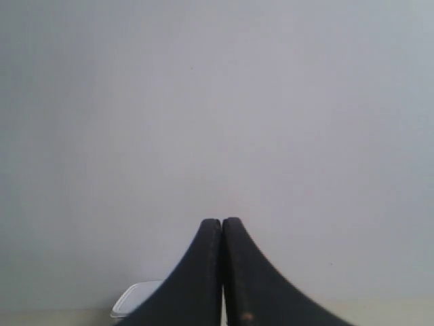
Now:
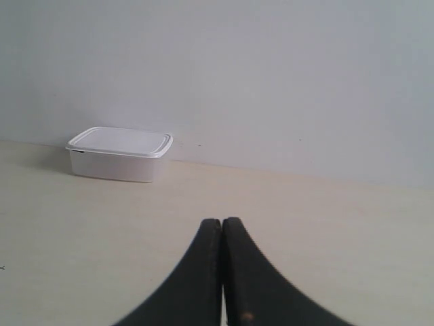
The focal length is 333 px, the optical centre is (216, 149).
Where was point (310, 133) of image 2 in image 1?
[338, 255]
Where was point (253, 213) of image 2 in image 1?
out of view
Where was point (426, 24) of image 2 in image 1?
[412, 143]
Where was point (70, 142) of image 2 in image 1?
[114, 309]
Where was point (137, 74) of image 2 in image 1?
[167, 226]
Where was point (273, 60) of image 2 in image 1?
[285, 194]
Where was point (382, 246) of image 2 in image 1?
out of view
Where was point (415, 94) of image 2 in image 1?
[426, 203]
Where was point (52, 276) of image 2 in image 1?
out of view
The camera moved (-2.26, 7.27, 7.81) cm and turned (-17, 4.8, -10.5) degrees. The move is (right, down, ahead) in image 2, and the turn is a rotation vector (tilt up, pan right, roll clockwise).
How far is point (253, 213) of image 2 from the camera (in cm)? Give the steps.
In image 1: out of view, so can't triangulate
Depth by eye ≈ 56.7 cm
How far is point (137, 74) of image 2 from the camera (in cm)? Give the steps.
In image 1: (167, 226)
Lens distortion: small
Corrected for the turn = (167, 226) rotated by (17, -4.8, 10.5) degrees = (135, 114)
Shift in y = 114 - 74 = 40 px
Pixels from centre = 114 - 149 = -35 px
Depth = (focal length * move down - pixels from centre * move ahead) / shift = (333 * 7.27 - (-35) * 7.81) / 40 = (2420.91 - (-273.35)) / 40 = 2694.26 / 40 = 67.4 cm
